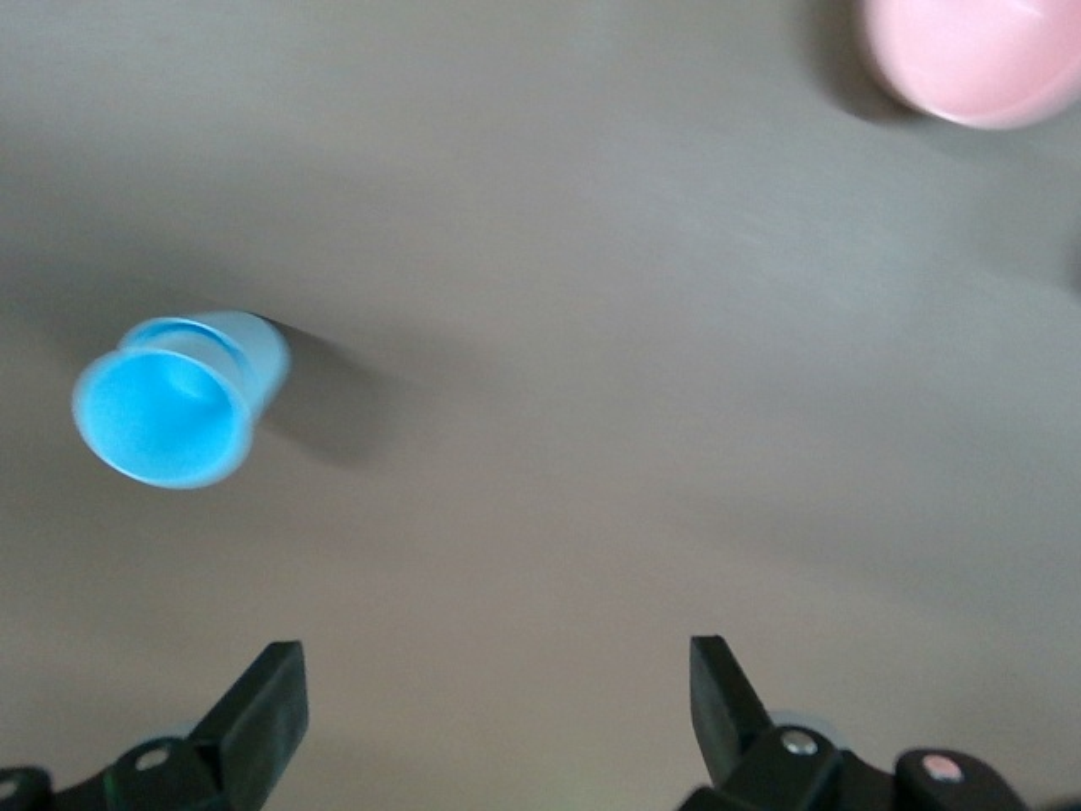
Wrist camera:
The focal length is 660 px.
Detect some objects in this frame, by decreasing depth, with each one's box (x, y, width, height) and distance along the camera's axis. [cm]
1. blue plastic cup: [73, 311, 216, 177], 39.2 cm
2. pink bowl: [861, 0, 220, 128], 38.6 cm

